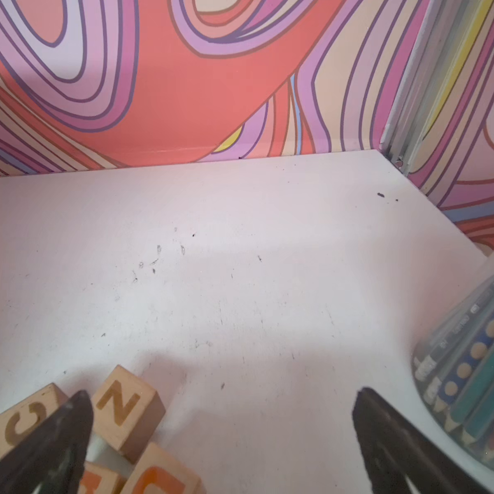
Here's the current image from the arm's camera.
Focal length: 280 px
**Suppose the light-wood letter block at pixel <158, 470> gets flicked horizontally so it crosses the whole picture before leaving. Does it go right or left? Format: JSON**
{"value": "right"}

**Moving the small light-wood cube at pixel <125, 402> away from the photo's centre by pushing: which side is the pusher on, left or right? Format: JSON**
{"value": "right"}

